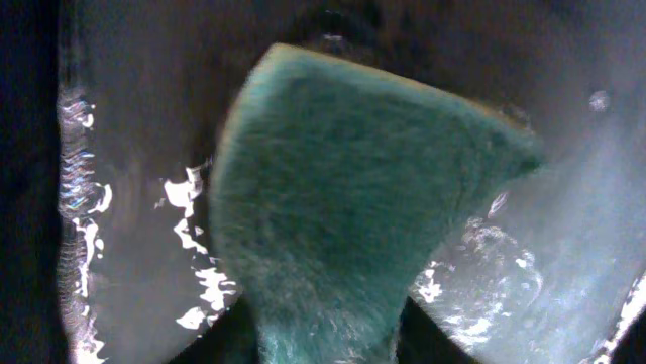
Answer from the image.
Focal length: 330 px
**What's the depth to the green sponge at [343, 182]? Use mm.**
Roughly 75 millimetres

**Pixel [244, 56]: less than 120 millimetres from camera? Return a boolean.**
True

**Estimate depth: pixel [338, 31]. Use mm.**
Roughly 72 millimetres

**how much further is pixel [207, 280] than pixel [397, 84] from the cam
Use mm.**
Roughly 21 millimetres

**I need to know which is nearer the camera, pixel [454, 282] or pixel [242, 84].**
Pixel [242, 84]

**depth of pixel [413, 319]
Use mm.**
Roughly 70 millimetres

